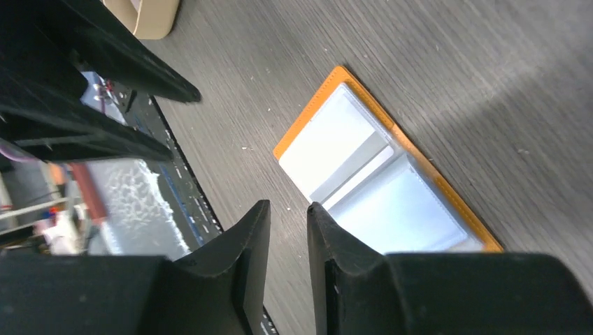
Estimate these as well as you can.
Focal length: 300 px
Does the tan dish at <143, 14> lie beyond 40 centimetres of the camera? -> No
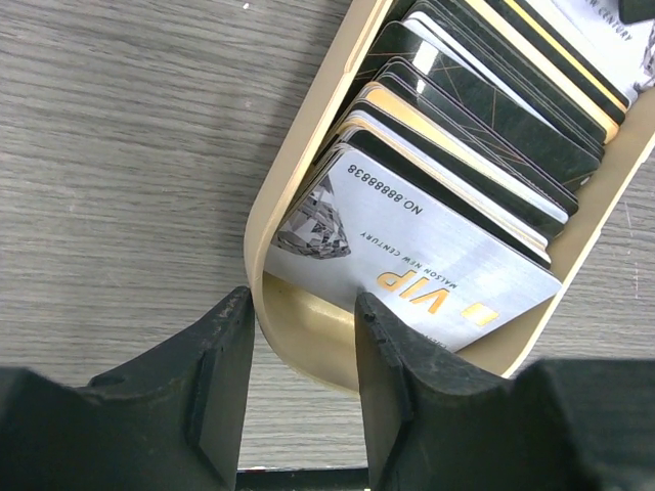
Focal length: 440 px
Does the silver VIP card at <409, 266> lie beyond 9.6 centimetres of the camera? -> Yes
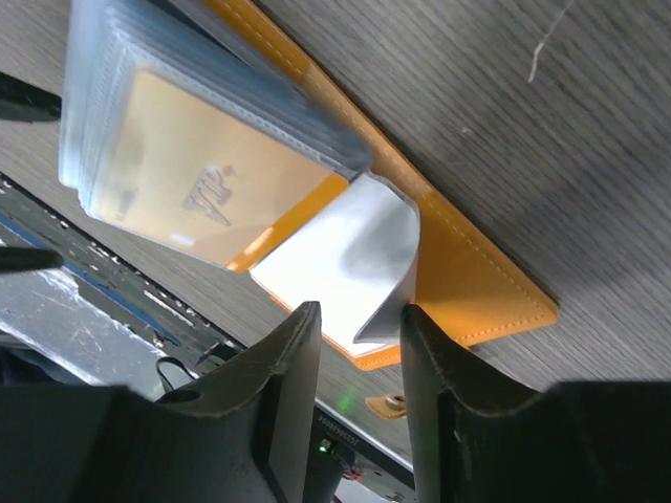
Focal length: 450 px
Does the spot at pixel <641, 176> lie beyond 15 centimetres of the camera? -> No
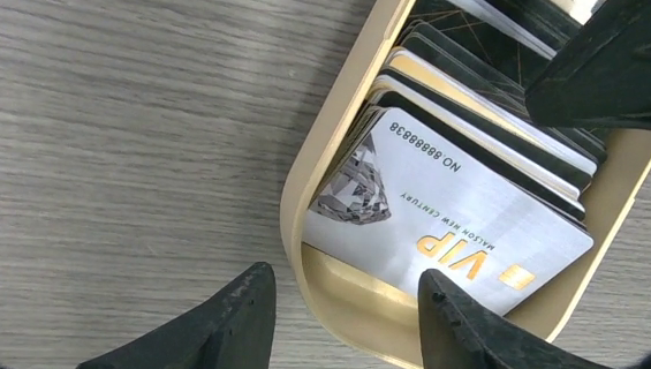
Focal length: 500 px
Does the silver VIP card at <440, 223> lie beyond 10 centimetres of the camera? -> Yes
